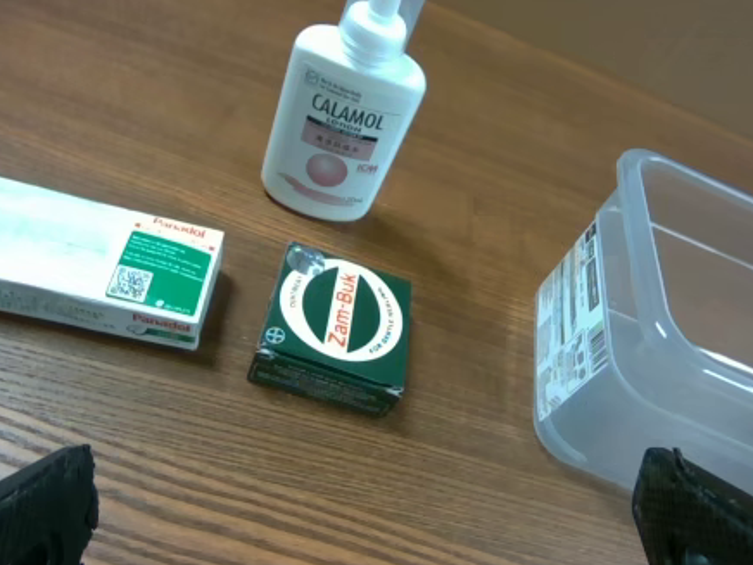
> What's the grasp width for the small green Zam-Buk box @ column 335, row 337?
6.1 cm.
